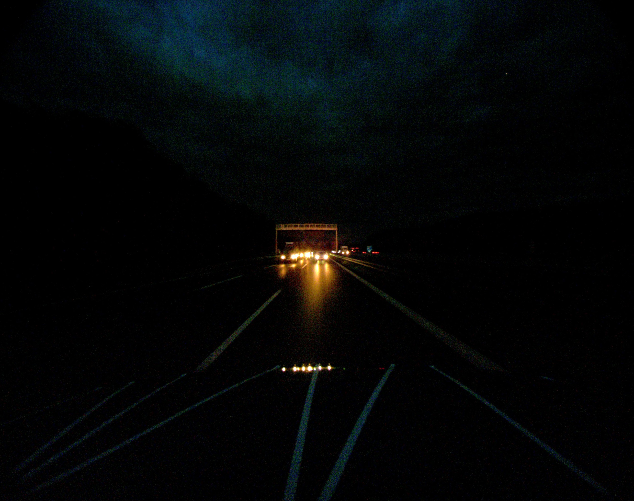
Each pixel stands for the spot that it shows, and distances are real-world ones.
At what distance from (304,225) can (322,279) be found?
48.6 meters

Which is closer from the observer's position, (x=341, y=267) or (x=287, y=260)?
(x=341, y=267)

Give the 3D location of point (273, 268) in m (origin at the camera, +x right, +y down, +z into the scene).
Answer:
(-4.47, 1.52, 22.21)

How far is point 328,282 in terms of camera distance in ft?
37.3

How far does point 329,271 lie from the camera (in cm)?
1696

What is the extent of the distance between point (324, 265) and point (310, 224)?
123 ft

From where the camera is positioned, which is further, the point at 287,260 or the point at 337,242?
the point at 337,242

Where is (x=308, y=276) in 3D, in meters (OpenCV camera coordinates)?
(-0.64, 1.52, 14.56)

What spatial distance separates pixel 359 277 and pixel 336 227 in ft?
159

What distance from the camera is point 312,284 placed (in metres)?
10.9

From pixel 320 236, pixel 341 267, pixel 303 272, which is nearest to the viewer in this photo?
pixel 303 272

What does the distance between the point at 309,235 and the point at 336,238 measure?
325 inches

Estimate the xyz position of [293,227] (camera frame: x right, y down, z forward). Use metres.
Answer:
(-6.71, -6.82, 60.35)

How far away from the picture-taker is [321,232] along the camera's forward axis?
61548 mm

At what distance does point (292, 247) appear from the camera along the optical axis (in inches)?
1246

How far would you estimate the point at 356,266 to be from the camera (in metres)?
18.8

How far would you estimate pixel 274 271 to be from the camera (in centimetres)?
1884

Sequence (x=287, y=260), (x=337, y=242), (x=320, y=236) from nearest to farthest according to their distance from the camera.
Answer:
(x=287, y=260)
(x=337, y=242)
(x=320, y=236)

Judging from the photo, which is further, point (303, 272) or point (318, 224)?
point (318, 224)

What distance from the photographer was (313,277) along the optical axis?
1384 cm

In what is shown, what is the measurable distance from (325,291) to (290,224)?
5375 centimetres

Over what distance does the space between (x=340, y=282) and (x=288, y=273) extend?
6.57m

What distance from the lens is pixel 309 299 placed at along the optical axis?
25.3 ft
